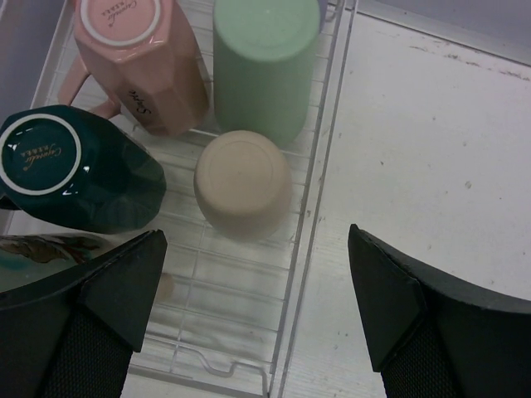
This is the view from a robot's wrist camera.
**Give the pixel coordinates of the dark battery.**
The camera can't see the dark battery from here.

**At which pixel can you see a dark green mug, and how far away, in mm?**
(75,170), 176mm

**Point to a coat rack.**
This photo doesn't show any coat rack.

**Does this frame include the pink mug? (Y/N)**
Y.

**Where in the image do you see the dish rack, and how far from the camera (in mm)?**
(319,207), 337mm

